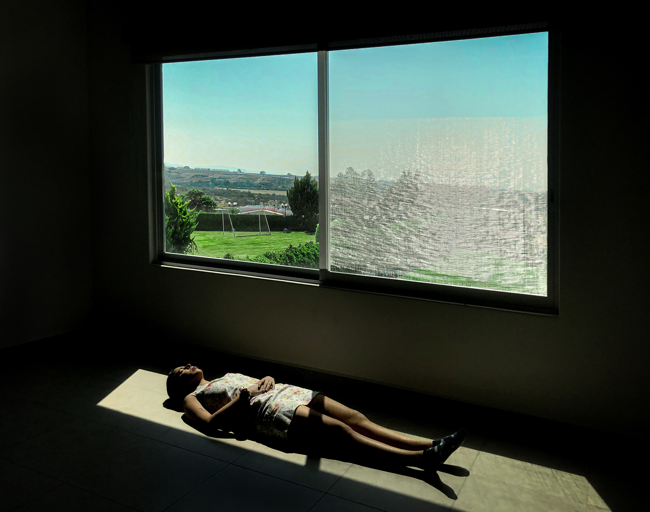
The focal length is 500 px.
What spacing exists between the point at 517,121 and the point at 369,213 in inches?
39.6

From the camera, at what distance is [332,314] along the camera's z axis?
10.9 ft

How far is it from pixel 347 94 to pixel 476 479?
2311 mm

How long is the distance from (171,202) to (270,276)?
45.2 inches

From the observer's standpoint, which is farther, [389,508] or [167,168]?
[167,168]

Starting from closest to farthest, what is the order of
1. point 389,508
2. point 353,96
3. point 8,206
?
point 389,508, point 353,96, point 8,206

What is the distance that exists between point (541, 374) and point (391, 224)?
121 centimetres

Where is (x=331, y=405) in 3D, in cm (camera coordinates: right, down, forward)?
(3, 76, 256)

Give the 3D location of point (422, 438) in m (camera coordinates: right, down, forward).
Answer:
(0.51, 0.97, 2.66)

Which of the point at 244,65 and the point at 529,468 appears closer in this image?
the point at 529,468

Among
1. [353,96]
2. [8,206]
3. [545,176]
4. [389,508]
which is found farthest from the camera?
[8,206]

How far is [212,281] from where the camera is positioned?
12.5 feet

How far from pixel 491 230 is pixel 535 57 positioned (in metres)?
0.95

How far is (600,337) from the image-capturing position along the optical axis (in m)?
2.57

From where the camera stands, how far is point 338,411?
99.7 inches

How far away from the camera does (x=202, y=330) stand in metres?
3.91

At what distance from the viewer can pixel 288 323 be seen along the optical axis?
350cm

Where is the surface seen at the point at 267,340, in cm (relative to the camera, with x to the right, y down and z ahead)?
(-41, 61, 361)

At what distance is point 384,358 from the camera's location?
10.3 feet

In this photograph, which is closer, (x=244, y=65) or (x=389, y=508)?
(x=389, y=508)

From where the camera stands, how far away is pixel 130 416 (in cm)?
291

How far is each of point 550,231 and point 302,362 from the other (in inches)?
70.1

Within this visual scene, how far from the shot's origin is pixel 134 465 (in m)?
2.40
